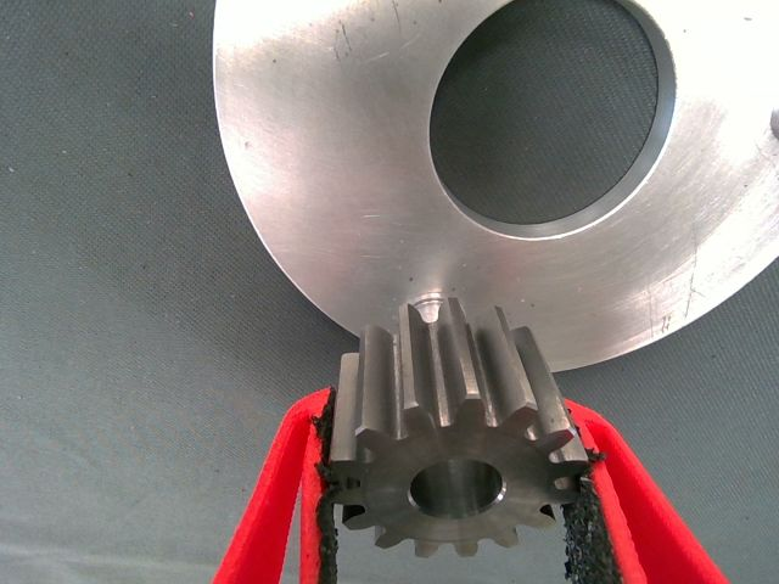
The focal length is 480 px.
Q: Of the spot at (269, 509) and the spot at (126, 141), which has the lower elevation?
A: The spot at (126, 141)
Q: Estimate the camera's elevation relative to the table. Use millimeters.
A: 107 mm
